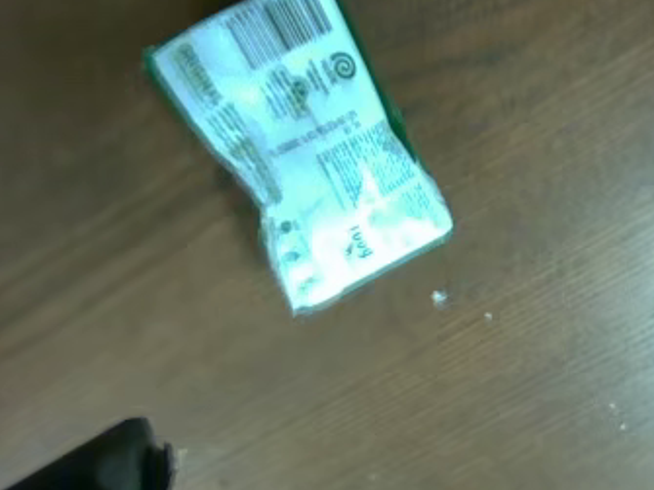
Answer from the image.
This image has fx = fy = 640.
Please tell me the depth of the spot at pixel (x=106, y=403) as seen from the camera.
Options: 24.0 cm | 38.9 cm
24.0 cm
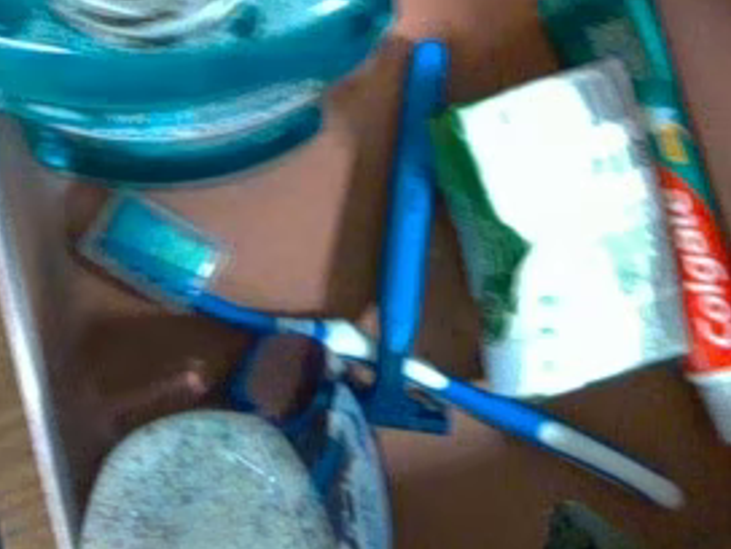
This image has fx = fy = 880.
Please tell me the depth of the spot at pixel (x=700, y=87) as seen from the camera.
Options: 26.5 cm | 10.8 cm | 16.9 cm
26.5 cm
